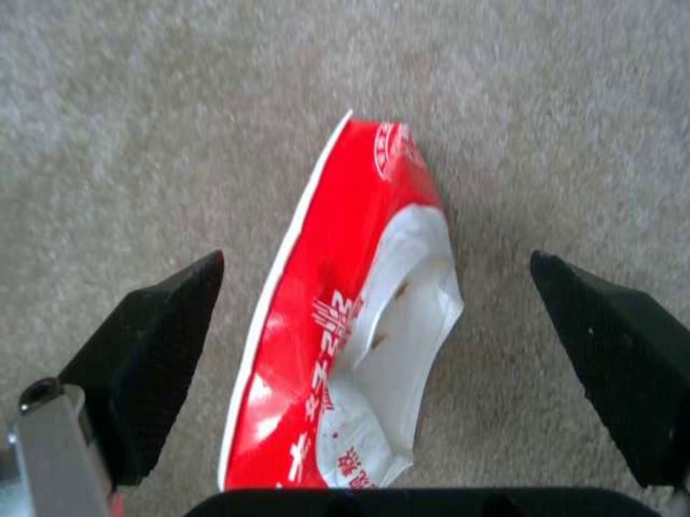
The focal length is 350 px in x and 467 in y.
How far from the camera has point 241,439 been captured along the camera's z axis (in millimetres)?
164

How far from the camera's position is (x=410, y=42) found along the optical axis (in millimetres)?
212

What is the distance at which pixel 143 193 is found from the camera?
0.211 meters

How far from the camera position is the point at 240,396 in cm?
16.9

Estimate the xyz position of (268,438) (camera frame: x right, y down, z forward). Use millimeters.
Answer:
(-35, 63, 162)

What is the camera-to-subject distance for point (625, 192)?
0.184 meters

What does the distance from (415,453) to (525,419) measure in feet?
0.182

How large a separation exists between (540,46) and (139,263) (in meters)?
0.255

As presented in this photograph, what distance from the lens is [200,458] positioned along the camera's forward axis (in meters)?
0.185

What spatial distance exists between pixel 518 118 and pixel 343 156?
0.335 feet

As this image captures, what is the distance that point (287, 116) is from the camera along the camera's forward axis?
210mm

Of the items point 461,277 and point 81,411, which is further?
point 461,277

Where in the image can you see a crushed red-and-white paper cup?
[345,317]

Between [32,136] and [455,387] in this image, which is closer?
[455,387]

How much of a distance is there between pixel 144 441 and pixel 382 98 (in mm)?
177

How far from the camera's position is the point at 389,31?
21.5cm

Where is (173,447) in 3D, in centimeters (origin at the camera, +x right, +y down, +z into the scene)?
(-9.2, 7.7, 18.7)

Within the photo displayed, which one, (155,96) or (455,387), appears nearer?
(455,387)
